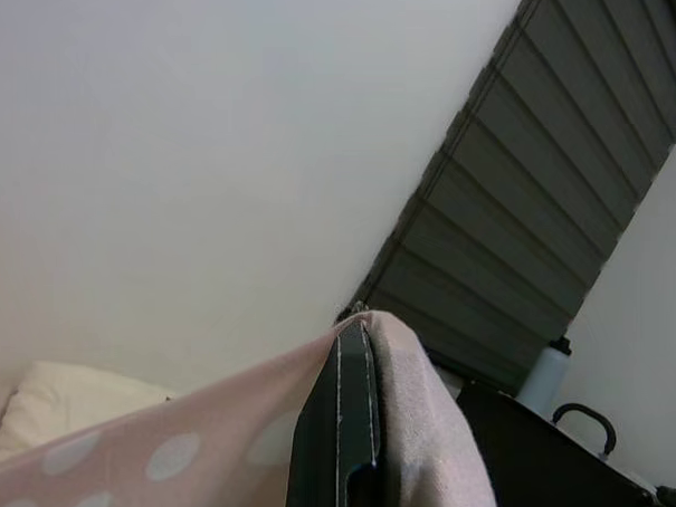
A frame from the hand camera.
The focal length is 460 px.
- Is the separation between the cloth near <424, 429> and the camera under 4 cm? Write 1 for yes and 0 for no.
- 0
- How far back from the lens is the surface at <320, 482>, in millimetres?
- 68 mm.
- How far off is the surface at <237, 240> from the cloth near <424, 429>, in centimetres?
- 81.5 cm.
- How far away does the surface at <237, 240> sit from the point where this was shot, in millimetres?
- 863 mm.
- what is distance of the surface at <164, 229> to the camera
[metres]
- 0.809 m.
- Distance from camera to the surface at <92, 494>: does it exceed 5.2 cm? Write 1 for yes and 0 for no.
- 1
